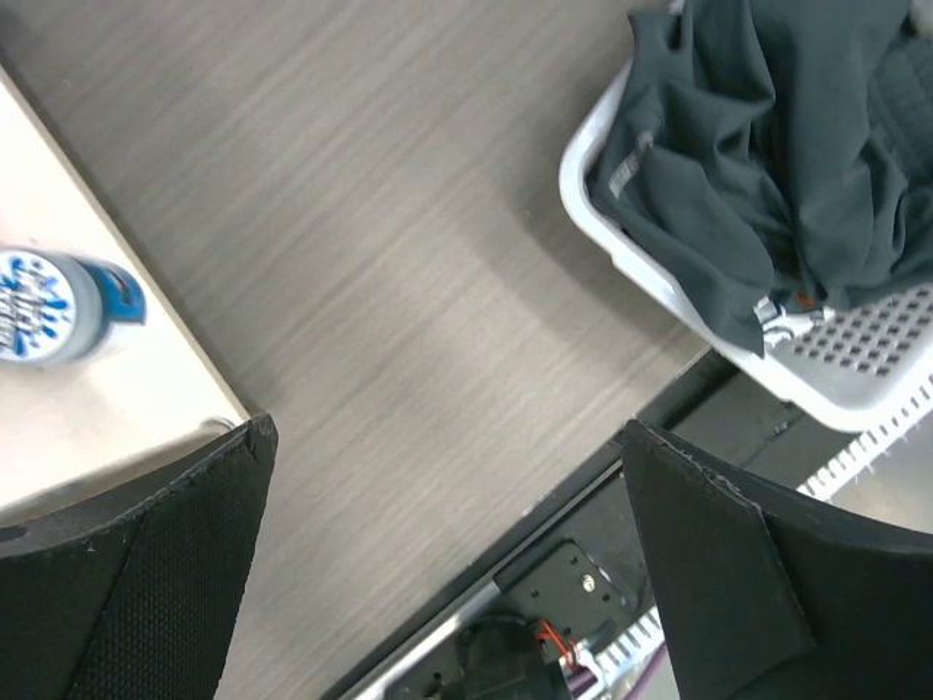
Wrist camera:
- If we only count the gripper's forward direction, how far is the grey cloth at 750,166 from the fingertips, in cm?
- 19.8 cm
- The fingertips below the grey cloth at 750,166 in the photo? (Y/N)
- Y
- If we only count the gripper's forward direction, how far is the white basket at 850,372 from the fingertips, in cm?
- 15.1 cm
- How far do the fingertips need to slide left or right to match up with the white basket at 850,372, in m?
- right by 0.263 m
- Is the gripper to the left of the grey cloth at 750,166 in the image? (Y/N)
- Y
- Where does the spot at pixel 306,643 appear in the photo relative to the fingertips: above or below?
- below
